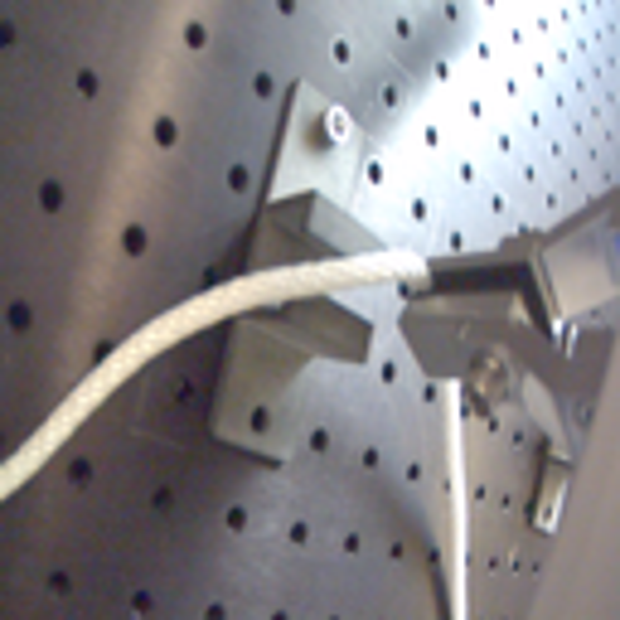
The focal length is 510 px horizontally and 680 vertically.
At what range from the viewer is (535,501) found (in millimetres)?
254

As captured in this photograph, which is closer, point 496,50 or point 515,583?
point 496,50

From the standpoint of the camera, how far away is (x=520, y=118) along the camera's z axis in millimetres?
238

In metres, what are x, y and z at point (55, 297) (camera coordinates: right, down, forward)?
(-0.065, -0.003, 0.116)

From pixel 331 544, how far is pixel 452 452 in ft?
0.190

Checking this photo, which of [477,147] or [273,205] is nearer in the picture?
[273,205]

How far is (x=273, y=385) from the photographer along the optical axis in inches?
5.95

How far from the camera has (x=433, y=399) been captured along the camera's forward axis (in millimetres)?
201

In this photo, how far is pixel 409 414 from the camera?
192mm

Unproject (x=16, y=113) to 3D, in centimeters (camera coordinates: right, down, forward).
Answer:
(-7.4, -3.7, 10.8)

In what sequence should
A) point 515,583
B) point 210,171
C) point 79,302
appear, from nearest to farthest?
point 79,302
point 210,171
point 515,583

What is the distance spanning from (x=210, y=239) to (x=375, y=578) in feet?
0.375

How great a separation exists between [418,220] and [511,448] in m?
0.106

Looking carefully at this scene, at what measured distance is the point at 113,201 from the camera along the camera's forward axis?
0.410 ft

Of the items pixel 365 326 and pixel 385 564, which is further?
pixel 385 564

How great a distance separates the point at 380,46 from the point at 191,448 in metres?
0.126

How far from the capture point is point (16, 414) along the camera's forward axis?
0.111 meters

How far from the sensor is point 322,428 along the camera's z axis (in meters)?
0.169

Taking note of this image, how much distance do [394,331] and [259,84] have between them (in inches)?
3.23

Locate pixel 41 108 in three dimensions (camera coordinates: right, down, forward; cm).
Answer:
(-6.9, -3.9, 11.2)

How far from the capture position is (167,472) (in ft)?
0.444

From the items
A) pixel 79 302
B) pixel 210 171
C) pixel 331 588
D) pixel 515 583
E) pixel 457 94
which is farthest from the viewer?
pixel 515 583

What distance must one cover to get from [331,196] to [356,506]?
0.082 meters
